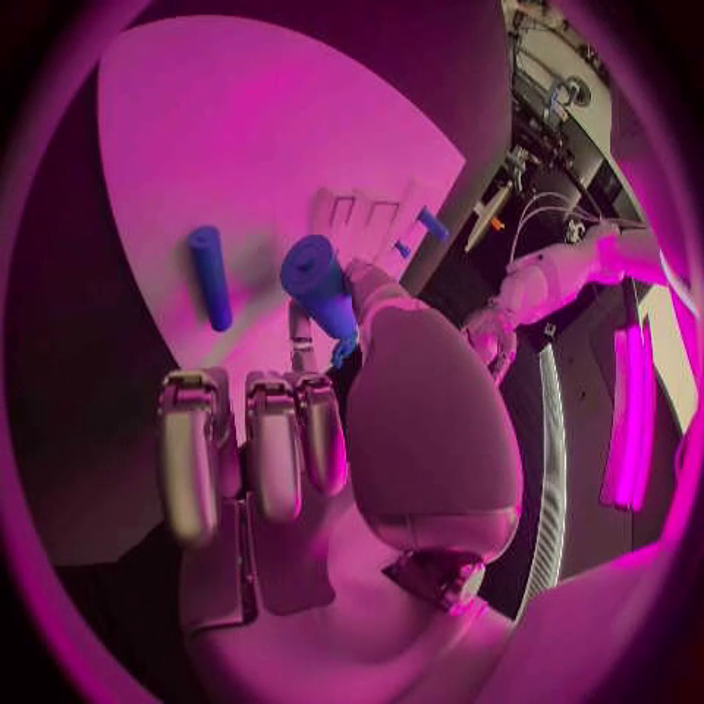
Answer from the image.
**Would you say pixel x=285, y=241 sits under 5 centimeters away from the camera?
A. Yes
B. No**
B.

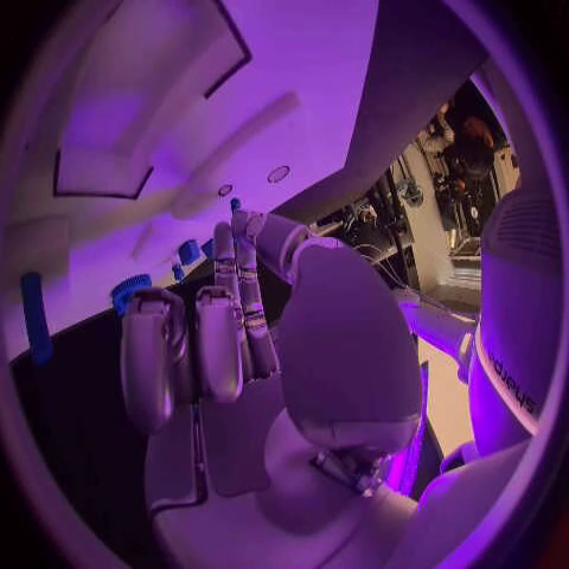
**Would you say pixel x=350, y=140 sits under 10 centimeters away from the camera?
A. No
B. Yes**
A.

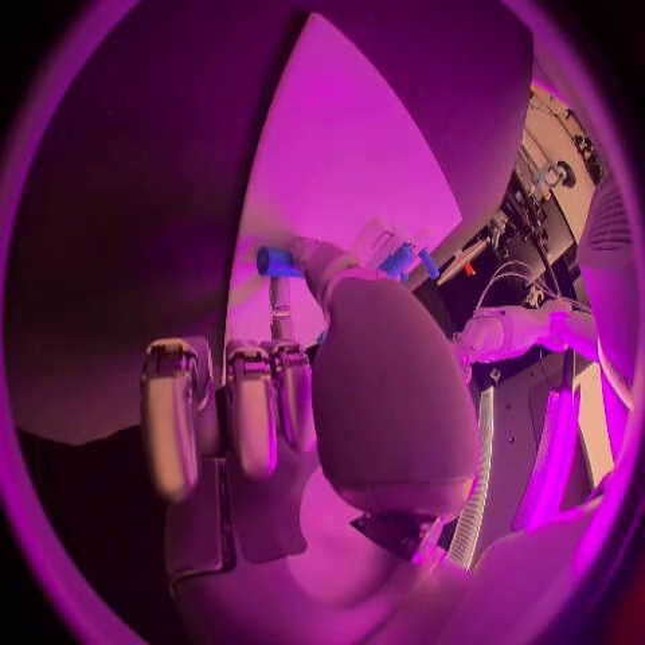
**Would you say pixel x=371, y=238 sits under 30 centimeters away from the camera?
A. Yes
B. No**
A.

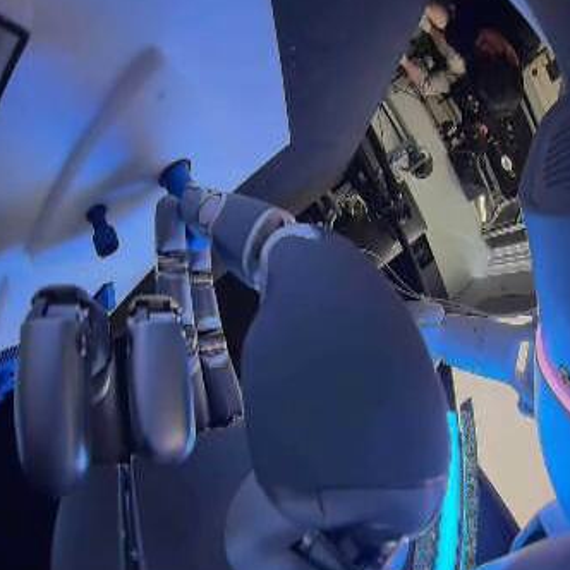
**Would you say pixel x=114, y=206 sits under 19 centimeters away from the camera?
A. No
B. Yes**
B.

